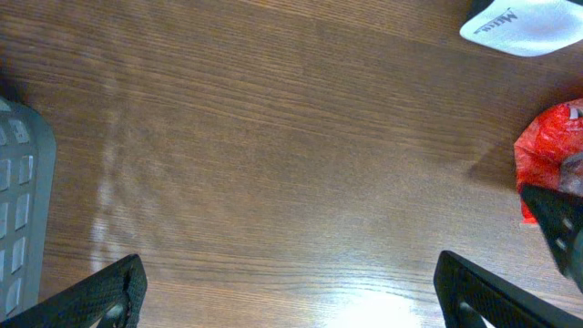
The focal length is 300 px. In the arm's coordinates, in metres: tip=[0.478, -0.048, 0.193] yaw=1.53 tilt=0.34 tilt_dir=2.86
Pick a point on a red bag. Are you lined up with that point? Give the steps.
Red bag: pixel (549, 142)
Spot straight below the gripper: (274, 172)
Error right in the image ≈ 0.270 m
Error up in the image ≈ 0.033 m
Image right, in the arm's axes = (cos(yaw), sin(yaw)) = (cos(1.53), sin(1.53)) = (0.041, 0.999)
Image up, in the arm's axes = (-sin(yaw), cos(yaw)) = (-0.999, 0.041)
Move = error right × image right + error up × image up = 0.270 × (0.041, 0.999) + 0.033 × (-0.999, 0.041) = (-0.022, 0.271) m
New position = tip + move = (0.478, -0.048) + (-0.022, 0.271) = (0.456, 0.223) m
Length of the move = √((-0.022)² + 0.271²) = 0.272 m
Lined up (within 0.02 m)? 0.272 ≥ 0.02, so no
